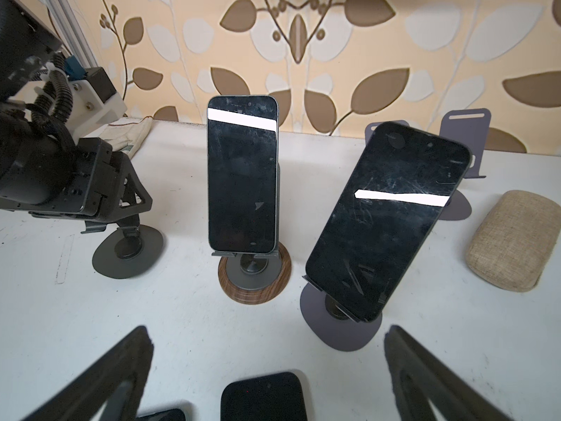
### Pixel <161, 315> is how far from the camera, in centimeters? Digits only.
26.8

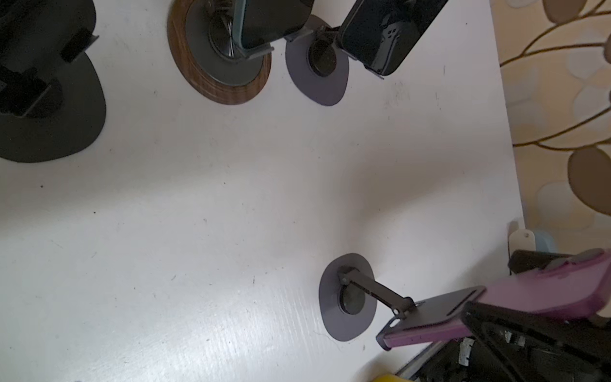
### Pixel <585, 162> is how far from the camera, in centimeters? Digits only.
60.0

